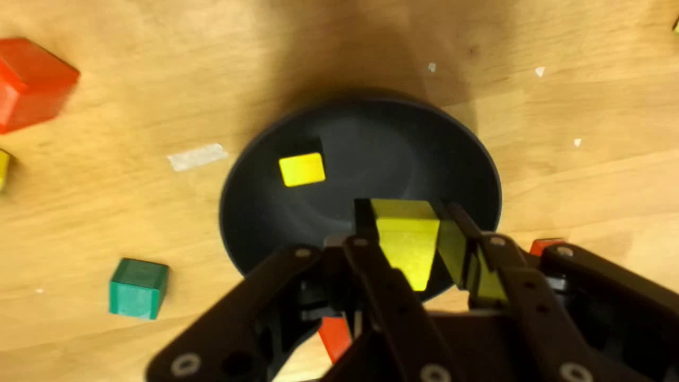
<question>If you set the green block near (140, 276) next to the yellow block near (303, 171) on a table, which would be smaller?</question>
<answer>yellow block</answer>
<question>Answer down or up: on screen, which way is the black bowl near (401, 153) from the green block near (140, 276)?</question>
<answer>up</answer>
<question>compared to the red block near (38, 78), is the green block near (140, 276) farther from or closer to the camera?</question>
<answer>farther</answer>
<question>Given that the black bowl near (401, 153) won't move, must the red block near (38, 78) go left or right to reach it?</question>
<answer>right</answer>
